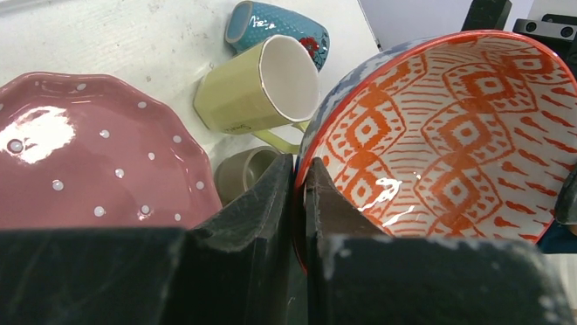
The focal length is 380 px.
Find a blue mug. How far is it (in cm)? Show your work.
Location: (258, 19)
Opposite edges: (227, 23), (328, 44)
Span in the image = √((328 − 227)² + (44 − 23)²) = 103 px
True span ≈ 11.9 cm
Depth = focal length × true span / span in the image = 380 × 11.9 / 103 = 43.9 cm
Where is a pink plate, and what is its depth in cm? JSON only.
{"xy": [73, 155], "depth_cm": 25.1}
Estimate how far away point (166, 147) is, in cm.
31.1
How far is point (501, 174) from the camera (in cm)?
17.1
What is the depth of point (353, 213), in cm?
8.8
